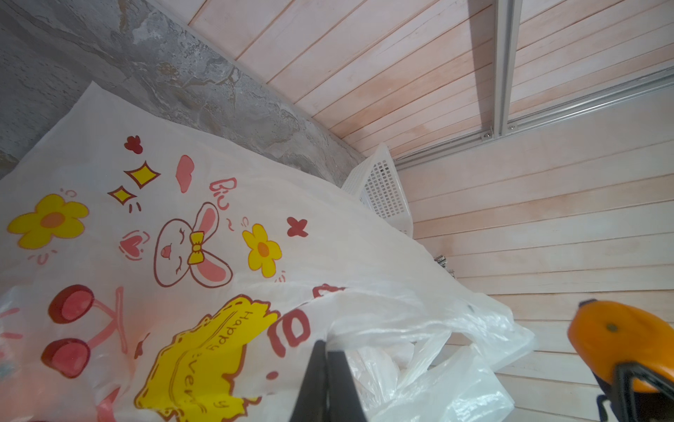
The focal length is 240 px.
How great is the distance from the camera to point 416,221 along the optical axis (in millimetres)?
828

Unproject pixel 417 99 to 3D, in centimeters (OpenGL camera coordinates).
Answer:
(21.0, 26.3, -57.0)

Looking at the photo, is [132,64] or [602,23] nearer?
[132,64]

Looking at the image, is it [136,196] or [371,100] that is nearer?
[136,196]

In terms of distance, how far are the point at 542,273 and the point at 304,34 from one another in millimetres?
791

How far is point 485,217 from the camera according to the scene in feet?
2.364

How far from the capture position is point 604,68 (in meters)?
0.530

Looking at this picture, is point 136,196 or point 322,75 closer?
point 136,196

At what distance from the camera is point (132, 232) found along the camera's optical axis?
0.619 ft

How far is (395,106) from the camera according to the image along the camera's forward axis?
58.5 cm

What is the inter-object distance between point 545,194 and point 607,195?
0.117 metres

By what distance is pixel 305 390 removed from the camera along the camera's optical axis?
6.8cm

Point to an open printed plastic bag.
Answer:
(183, 238)

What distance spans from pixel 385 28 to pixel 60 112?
431 millimetres

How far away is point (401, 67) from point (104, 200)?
50.6 centimetres

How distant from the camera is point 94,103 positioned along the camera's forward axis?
222 mm

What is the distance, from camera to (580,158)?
61.8cm

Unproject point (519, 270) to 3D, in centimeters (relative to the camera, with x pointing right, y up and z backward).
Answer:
(53.4, -14.4, -66.7)
